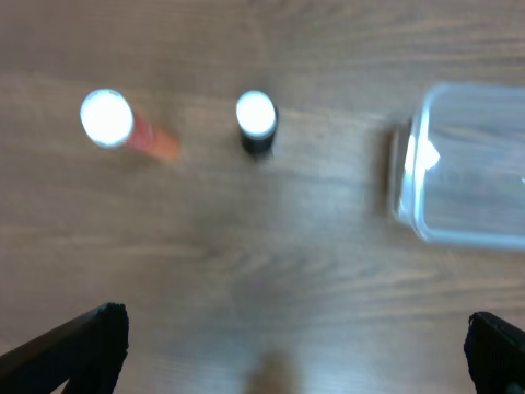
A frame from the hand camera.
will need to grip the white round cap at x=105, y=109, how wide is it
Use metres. about 0.034 m
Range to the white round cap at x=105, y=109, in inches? about 9.6 in
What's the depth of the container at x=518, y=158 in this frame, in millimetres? about 391 mm
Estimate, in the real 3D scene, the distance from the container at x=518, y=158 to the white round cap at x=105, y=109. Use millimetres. about 407 mm
